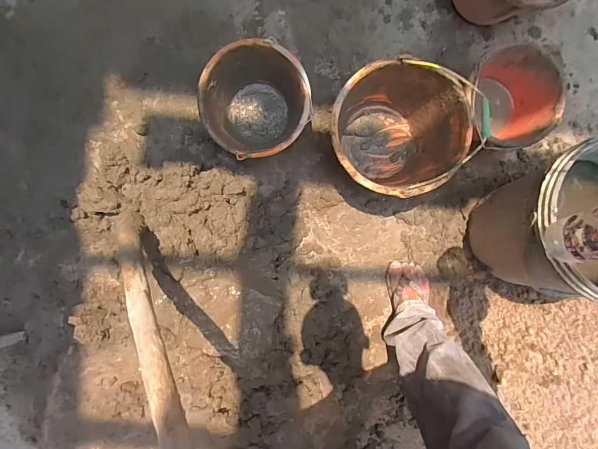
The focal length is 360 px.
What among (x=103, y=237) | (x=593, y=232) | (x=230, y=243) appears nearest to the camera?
(x=593, y=232)

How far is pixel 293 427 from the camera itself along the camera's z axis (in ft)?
3.222

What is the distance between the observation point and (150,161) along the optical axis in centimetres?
93.5

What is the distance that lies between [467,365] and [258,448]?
1.940 feet

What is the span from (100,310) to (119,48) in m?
0.646

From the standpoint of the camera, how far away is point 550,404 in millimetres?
896

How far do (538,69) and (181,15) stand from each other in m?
0.872

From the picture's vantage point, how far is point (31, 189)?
90.8cm

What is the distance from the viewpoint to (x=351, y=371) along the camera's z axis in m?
0.981

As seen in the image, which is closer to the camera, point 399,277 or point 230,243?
point 230,243

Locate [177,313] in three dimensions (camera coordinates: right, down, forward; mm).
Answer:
(-280, 205, 833)

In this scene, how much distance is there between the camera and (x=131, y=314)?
602 mm

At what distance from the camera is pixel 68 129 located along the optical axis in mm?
945

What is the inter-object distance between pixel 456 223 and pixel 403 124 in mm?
300

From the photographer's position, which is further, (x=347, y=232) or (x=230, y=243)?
(x=347, y=232)

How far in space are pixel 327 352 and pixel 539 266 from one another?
0.520m

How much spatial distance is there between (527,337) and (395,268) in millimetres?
368

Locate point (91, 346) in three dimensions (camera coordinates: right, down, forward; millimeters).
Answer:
(-516, 304, 904)

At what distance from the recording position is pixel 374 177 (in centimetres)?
98.1

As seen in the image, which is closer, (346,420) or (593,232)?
(593,232)

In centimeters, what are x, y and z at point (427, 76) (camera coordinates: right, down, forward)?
(27.3, -31.5, 77.2)

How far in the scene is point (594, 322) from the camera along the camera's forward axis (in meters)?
0.869

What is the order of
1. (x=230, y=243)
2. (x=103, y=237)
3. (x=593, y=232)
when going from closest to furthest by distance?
1. (x=593, y=232)
2. (x=230, y=243)
3. (x=103, y=237)
